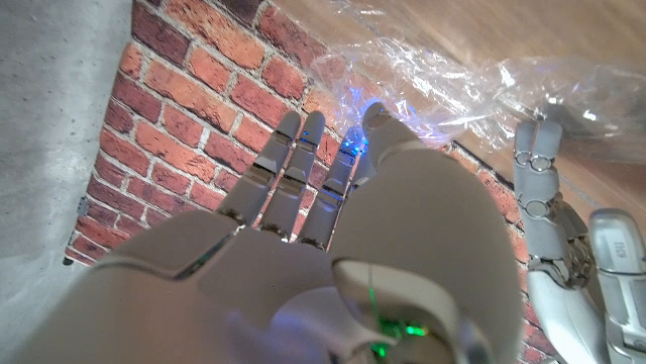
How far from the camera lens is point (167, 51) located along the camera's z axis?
0.458 meters

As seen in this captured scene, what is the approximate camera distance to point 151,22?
1.448 ft

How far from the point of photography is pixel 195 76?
477 mm

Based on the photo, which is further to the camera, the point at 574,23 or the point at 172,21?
the point at 172,21

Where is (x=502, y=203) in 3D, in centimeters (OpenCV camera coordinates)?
(46.1, 3.4, 59.1)

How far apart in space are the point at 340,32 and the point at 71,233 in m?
0.891

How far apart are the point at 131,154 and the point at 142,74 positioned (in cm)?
18.2

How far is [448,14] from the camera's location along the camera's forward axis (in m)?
0.138

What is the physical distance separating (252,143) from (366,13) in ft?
1.267

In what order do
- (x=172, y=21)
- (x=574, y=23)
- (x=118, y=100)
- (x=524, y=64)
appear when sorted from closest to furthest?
1. (x=574, y=23)
2. (x=524, y=64)
3. (x=172, y=21)
4. (x=118, y=100)

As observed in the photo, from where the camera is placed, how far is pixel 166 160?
54.7cm

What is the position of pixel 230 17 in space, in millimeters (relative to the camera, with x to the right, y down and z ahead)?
(-190, -313, 443)

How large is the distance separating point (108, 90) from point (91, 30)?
0.358 ft

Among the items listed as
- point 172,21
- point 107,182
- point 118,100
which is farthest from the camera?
point 107,182

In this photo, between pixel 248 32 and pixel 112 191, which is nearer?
pixel 248 32

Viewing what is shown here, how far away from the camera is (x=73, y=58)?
0.473 metres

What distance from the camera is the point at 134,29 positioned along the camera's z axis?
444mm

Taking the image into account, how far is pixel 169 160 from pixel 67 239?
1.454ft

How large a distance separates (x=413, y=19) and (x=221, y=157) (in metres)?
0.495

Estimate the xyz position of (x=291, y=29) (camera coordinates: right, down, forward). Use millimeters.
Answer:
(-72, -298, 453)

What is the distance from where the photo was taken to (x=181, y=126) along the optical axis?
1.689 feet

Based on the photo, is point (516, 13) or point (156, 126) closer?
point (516, 13)

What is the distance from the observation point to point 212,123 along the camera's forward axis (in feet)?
1.685
